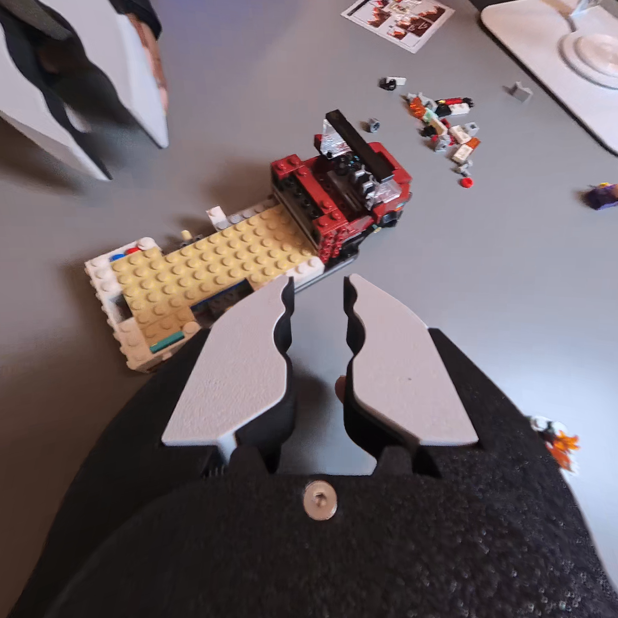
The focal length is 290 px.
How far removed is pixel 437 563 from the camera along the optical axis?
44 millimetres

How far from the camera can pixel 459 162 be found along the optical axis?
0.218 metres

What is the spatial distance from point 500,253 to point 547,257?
35 mm

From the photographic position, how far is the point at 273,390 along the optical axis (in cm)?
7.5

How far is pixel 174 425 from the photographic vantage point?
0.068 metres

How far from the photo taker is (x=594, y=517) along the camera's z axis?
0.146 metres

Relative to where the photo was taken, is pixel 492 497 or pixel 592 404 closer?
pixel 492 497

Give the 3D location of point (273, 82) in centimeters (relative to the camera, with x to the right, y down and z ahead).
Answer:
(-2.9, -18.8, 23.3)

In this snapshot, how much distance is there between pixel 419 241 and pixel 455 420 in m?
0.152

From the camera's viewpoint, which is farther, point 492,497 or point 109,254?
point 109,254

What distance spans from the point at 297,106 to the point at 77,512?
264 millimetres

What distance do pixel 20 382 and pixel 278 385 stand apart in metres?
0.155

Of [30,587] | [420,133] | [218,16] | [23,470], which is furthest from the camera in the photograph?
[218,16]

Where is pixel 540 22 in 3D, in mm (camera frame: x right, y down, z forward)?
(247, -305, 285)

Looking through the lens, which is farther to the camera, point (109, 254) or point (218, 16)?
point (218, 16)

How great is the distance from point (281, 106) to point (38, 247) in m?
0.192

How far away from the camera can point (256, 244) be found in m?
0.161

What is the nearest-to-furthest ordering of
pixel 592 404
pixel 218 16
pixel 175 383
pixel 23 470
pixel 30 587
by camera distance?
pixel 30 587
pixel 175 383
pixel 23 470
pixel 592 404
pixel 218 16

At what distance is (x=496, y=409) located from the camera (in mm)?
68

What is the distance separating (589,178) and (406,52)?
196 millimetres

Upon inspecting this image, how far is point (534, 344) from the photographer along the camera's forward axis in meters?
0.174

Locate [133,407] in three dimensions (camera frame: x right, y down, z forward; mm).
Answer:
(-42, 23, 72)

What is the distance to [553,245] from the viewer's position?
19.9cm
